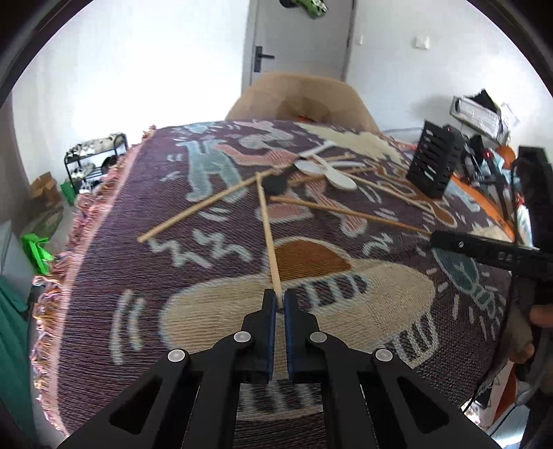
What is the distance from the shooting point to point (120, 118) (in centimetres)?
117.5

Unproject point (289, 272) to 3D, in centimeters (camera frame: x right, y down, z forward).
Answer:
(0.9, 2.4, 15.9)

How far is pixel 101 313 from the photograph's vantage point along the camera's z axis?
110 millimetres

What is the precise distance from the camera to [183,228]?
18.2 cm

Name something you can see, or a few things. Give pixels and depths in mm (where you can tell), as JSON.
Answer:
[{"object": "patterned woven cloth", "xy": [214, 283], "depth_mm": 145}, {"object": "grey door", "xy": [297, 37]}, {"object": "black spoon", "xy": [275, 184], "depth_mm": 244}]

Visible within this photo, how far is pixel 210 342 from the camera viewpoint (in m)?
0.12

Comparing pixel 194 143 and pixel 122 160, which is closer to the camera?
pixel 122 160

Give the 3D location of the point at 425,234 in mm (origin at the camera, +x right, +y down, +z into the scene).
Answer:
(179, -7, 213)

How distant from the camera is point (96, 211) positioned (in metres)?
0.18

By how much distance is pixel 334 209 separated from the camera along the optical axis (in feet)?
0.73

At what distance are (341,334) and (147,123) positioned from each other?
1.92m

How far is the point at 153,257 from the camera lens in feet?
0.51

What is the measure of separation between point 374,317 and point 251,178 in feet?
0.69

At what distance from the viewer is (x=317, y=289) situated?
150 millimetres

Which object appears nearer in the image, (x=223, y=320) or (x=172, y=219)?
(x=223, y=320)

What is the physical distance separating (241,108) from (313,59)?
122.4 cm

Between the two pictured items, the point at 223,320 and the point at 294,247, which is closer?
the point at 223,320

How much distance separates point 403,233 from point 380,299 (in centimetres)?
10.2
